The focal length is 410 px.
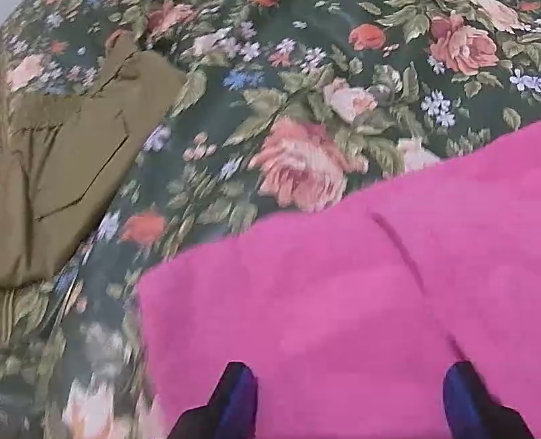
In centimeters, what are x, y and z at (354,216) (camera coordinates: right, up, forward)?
(3.3, 0.1, 15.8)

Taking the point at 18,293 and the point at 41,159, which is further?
the point at 41,159

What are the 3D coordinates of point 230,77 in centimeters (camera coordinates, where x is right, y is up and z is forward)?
(-2.9, 9.3, 26.0)

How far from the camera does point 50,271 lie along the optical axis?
0.994 ft

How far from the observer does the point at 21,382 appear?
0.235 m

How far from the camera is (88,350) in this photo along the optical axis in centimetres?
17.4

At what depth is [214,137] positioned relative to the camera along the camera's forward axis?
0.239 metres

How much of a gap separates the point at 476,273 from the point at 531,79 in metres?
0.189

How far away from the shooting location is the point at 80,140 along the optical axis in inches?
13.81

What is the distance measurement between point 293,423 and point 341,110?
0.181 meters

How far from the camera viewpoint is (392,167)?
204 millimetres

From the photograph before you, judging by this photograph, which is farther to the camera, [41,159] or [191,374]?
[41,159]

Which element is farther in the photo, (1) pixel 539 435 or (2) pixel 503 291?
(2) pixel 503 291

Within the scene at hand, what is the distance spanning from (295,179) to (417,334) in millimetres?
102

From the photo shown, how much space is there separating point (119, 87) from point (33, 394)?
269mm

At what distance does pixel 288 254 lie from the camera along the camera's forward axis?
0.492 ft

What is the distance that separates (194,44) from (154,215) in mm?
147

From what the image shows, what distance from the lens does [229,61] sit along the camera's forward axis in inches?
10.42

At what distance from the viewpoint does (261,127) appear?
8.93 inches

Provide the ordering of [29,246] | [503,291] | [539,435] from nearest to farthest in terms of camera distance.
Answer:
[539,435], [503,291], [29,246]

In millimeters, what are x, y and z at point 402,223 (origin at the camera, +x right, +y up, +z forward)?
(50, -1, 151)

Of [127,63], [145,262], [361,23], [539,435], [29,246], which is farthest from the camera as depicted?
[127,63]

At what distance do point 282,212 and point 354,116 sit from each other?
8.2 cm
